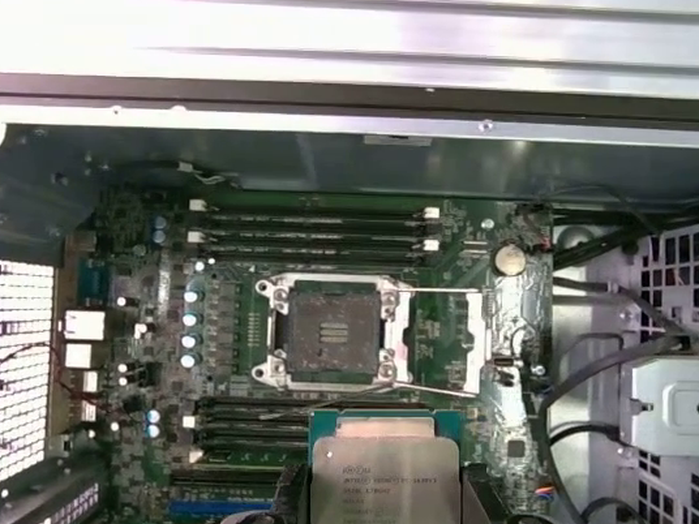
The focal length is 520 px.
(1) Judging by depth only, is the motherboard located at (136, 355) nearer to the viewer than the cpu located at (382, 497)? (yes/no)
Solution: no
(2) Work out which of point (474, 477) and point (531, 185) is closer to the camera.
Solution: Point (474, 477) sits closer.
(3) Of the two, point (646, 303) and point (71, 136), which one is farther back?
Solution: It would be point (646, 303).
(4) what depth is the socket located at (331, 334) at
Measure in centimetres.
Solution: Around 33.4 cm.
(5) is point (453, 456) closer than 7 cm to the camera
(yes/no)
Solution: no
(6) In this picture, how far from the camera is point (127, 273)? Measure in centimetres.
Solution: About 33.9 cm from the camera.
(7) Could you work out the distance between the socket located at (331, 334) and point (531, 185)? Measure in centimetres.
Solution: Looks like 15.2 cm.
